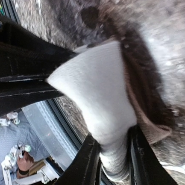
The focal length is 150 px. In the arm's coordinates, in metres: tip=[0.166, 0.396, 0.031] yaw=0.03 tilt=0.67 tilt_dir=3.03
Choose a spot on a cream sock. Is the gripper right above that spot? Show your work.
Cream sock: at (94, 91)
Going straight down, the gripper lands at: (136, 116)
Error right in the image ≈ -0.005 m
Error up in the image ≈ 0.033 m
Image right, in the arm's axes = (cos(yaw), sin(yaw)) = (cos(0.03), sin(0.03)) = (1.000, 0.030)
Image up, in the arm's axes = (-sin(yaw), cos(yaw)) = (-0.030, 1.000)
Move = error right × image right + error up × image up = -0.005 × (1.000, 0.030) + 0.033 × (-0.030, 1.000) = (-0.006, 0.033) m
Target = tip + move = (0.166, 0.396) + (-0.006, 0.033) = (0.160, 0.429) m
Distance to move = √((-0.006)² + 0.033²) = 0.034 m
Lined up (within 0.02 m)? 0.034 ≥ 0.02, so no
